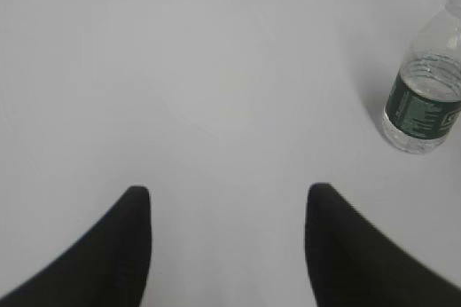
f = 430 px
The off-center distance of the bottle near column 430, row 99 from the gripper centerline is 16.6 cm right.
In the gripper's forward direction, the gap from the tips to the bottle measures 23.1 cm.
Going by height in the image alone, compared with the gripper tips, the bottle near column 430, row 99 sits higher.
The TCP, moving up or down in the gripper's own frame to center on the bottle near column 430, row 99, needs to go 5.8 cm down.
